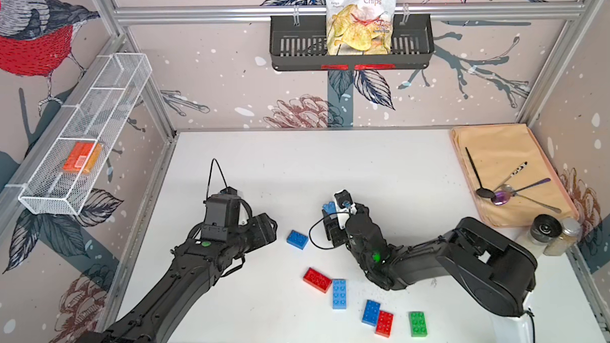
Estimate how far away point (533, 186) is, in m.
1.069
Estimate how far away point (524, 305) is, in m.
0.550
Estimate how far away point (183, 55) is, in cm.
107.7
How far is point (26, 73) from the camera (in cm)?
70.9
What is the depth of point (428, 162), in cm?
115.3
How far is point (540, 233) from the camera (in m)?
0.851
